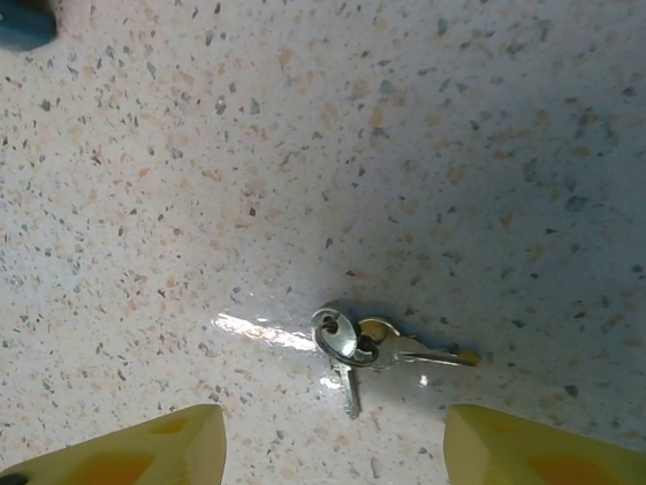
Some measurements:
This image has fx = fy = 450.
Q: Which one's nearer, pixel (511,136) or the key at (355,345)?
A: I'd say pixel (511,136).
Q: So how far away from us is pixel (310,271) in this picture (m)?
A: Roughly 0.113 metres.
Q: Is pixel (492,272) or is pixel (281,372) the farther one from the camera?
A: I'd go with pixel (281,372).
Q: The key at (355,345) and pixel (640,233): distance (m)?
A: About 0.065 metres, straight-line.
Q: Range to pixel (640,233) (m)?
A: It's 0.085 metres away.
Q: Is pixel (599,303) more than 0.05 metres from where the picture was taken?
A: yes
